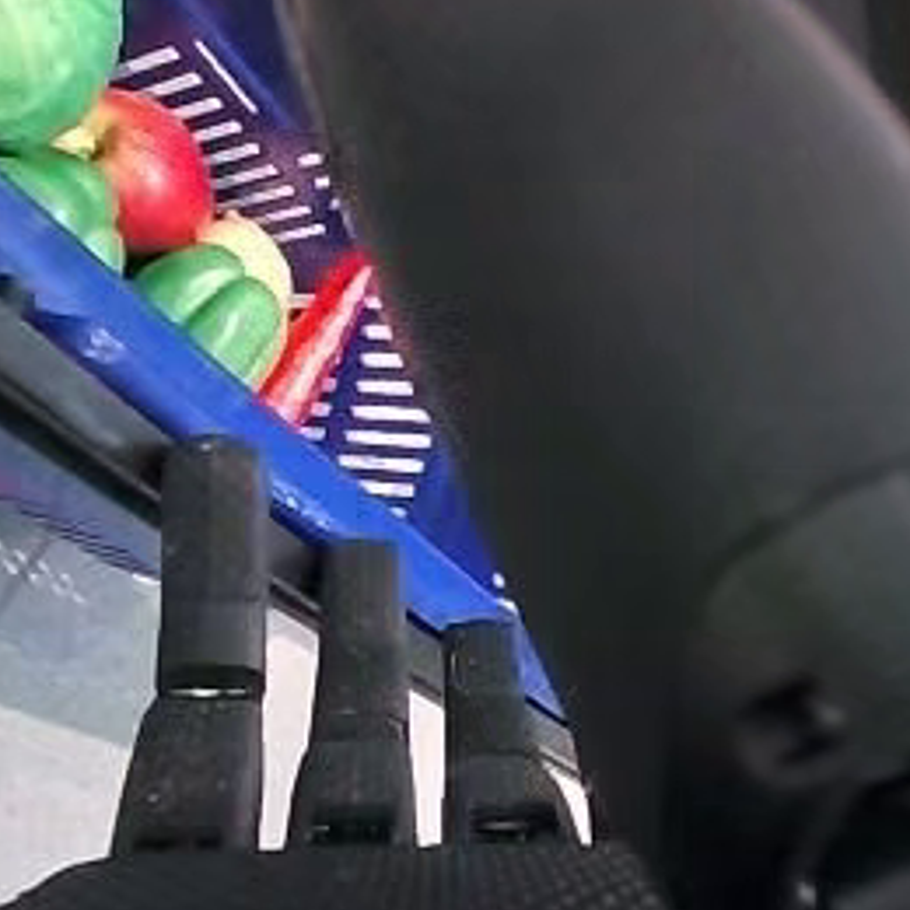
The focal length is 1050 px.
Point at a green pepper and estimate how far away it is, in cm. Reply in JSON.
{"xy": [208, 295], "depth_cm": 47.8}
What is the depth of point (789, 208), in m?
0.06
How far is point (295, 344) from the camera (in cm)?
51.8
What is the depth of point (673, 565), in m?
0.06
